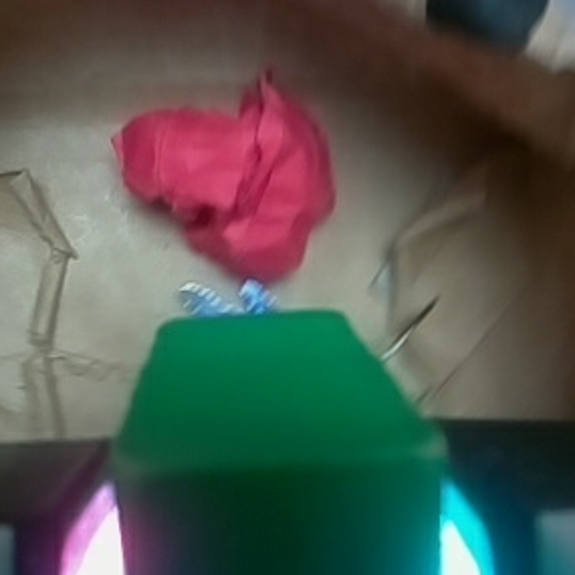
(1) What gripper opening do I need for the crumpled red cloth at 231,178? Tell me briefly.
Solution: Roughly 4.6 cm.
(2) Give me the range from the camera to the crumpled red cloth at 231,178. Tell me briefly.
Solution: Looks like 15.5 cm.
